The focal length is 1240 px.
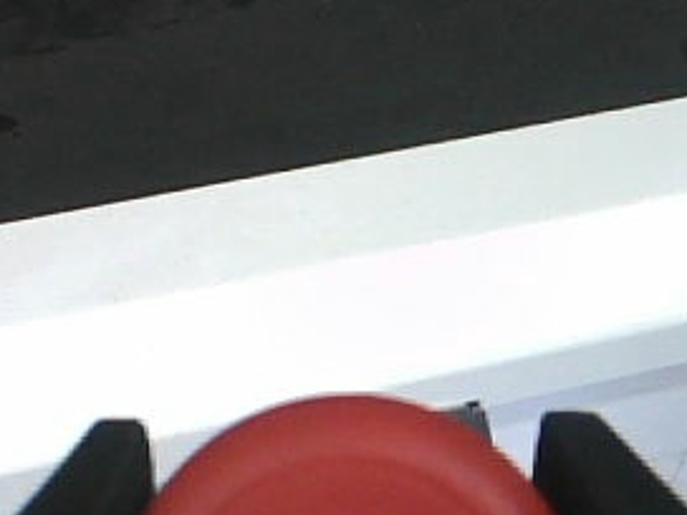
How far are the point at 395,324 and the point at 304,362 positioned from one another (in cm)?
2.2

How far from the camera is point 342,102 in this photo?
13.21 inches

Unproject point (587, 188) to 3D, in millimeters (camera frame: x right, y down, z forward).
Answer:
(57, -16, 290)

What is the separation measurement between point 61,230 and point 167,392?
4.7cm

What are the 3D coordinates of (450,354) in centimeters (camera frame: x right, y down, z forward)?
(2.3, 2.1, 26.7)

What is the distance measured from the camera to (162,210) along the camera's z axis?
28.1 centimetres

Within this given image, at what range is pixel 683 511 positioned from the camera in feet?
0.323

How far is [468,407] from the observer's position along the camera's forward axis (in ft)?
0.909

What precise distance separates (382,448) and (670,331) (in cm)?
19.3

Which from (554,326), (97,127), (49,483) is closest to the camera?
(49,483)

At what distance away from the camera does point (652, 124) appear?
0.302 metres

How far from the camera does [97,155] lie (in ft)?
1.058

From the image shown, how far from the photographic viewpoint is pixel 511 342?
270 millimetres

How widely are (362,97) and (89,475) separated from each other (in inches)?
9.55

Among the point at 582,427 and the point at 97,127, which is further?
the point at 97,127

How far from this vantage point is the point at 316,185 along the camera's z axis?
28.7 cm

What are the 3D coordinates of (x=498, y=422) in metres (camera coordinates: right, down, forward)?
(0.035, 0.037, 0.286)

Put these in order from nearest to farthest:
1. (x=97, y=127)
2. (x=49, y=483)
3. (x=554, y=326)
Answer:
(x=49, y=483), (x=554, y=326), (x=97, y=127)

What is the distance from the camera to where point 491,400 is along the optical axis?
10.95 inches

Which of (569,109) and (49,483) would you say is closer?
(49,483)

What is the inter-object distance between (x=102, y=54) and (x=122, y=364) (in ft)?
0.383

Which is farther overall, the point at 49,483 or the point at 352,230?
the point at 352,230

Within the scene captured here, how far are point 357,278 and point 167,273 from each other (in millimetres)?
41
